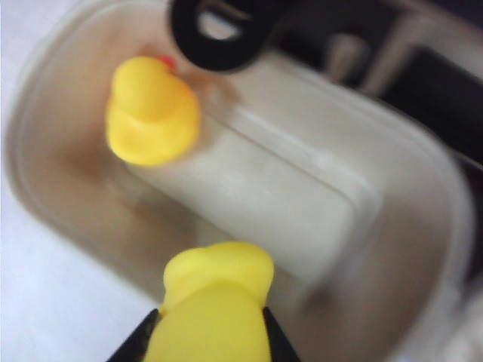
how wide would u say the yellow duck seen at (153, 108) is
In inches, please.
1.7in
